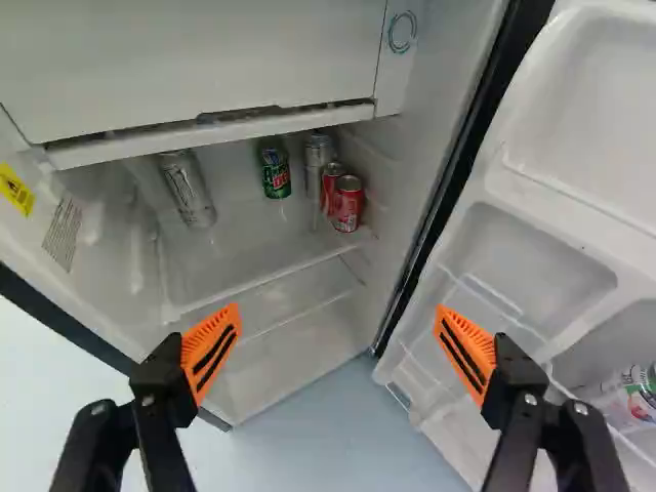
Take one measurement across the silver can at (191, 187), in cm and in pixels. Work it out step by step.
Physical span ≈ 5.7 cm
Edge pixels: (173, 194), (204, 183)
Span in the image = sqrt((204 - 173)^2 + (194 - 183)^2) = 33 px
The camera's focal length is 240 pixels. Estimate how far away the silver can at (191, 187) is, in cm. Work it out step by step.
Depth = focal length * physical span / span in the image = 240 * 5.7 / 33 = 41.5 cm
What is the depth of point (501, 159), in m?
0.213
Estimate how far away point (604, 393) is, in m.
0.237
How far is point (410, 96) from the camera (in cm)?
31.8
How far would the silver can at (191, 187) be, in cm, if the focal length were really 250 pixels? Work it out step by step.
Depth = focal length * physical span / span in the image = 250 * 5.7 / 33 = 43.2 cm
